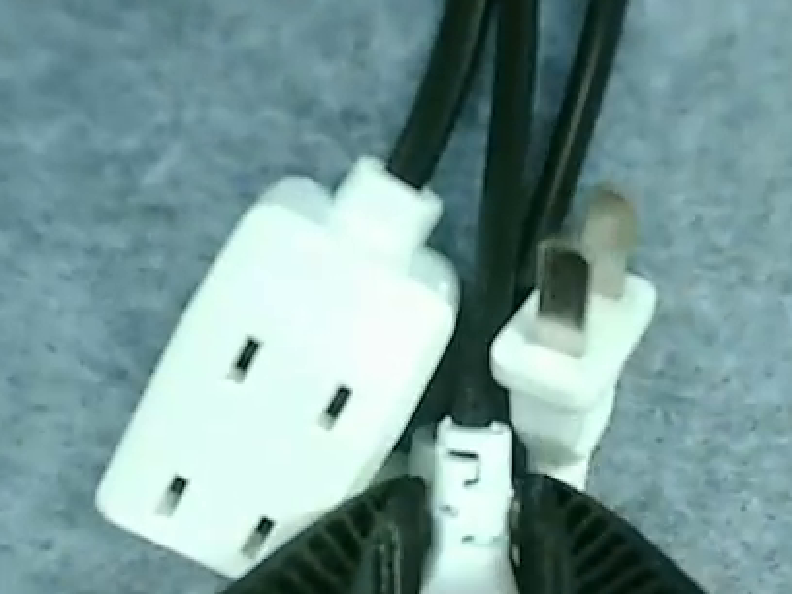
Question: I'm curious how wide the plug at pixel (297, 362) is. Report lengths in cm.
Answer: 3.0 cm

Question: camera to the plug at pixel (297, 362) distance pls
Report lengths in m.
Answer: 0.108 m

